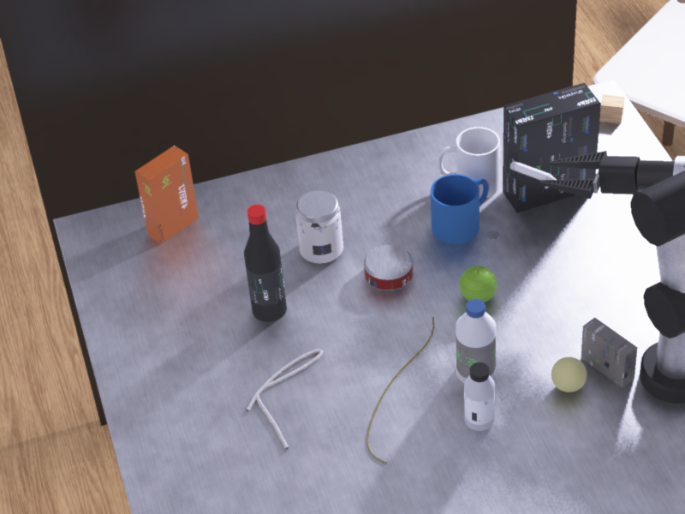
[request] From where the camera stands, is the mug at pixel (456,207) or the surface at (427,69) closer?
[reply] The mug at pixel (456,207)
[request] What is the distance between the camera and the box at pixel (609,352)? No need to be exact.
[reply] 2.5 meters
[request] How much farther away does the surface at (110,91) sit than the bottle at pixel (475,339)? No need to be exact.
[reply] 0.5 meters
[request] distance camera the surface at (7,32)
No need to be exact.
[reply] 2.9 meters
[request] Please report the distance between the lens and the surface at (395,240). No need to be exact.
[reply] 2.8 meters
